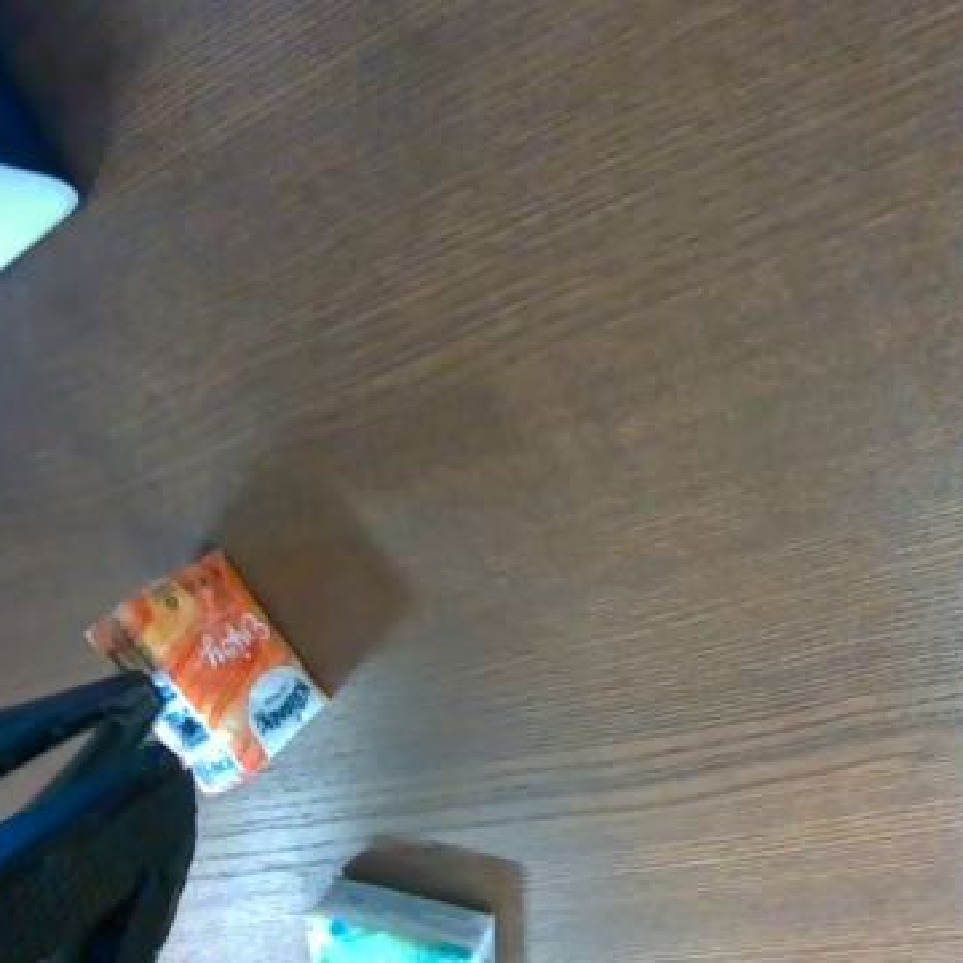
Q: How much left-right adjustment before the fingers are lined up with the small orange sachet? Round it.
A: Roughly 15 centimeters to the left.
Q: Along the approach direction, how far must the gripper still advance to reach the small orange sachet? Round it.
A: Close to 18 centimeters.
